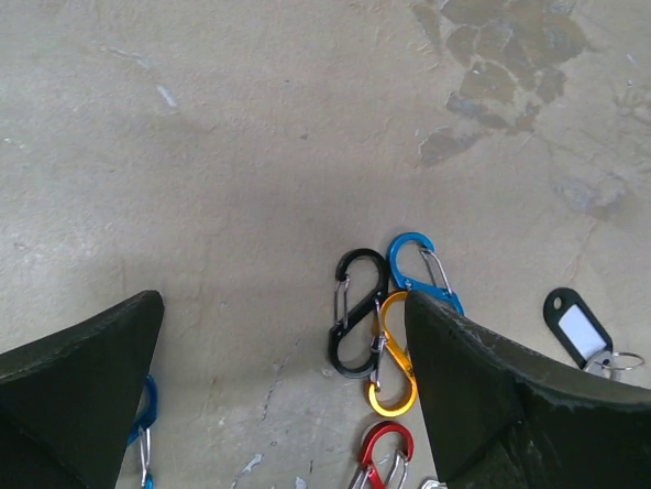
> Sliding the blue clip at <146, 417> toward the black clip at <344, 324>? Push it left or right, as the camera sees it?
Right
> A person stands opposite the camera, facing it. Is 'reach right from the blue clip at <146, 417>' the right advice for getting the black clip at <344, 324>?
No
